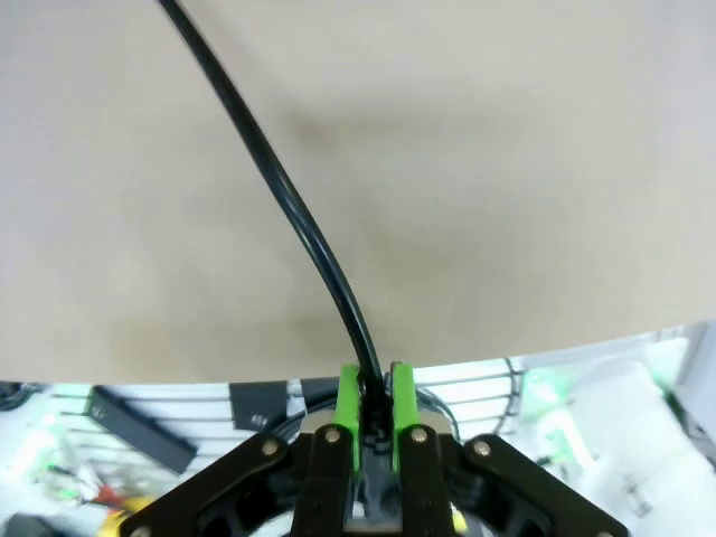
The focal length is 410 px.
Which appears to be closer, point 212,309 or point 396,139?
point 396,139

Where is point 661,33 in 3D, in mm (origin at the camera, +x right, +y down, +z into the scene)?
(164, -133, 143)

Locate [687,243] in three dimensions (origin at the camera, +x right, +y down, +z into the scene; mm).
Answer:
(205, -21, 192)

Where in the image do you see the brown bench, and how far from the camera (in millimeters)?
[502, 168], 175 millimeters

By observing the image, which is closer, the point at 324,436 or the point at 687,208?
the point at 324,436

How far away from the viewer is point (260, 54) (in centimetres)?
15.2

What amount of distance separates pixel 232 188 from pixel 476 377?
32.4 cm

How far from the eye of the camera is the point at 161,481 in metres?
0.468

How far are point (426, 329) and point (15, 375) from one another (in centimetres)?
29.7

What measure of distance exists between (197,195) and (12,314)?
6.70 inches

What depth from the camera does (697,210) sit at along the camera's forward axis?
0.184 metres

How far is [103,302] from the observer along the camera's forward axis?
7.72 inches

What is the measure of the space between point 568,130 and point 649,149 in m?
0.056

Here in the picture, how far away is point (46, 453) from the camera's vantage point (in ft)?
1.319

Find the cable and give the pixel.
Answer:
[285,189]

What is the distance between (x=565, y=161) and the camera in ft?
0.570

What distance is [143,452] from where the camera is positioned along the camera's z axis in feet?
1.405

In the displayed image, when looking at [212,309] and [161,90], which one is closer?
[161,90]

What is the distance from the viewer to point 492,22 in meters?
0.148
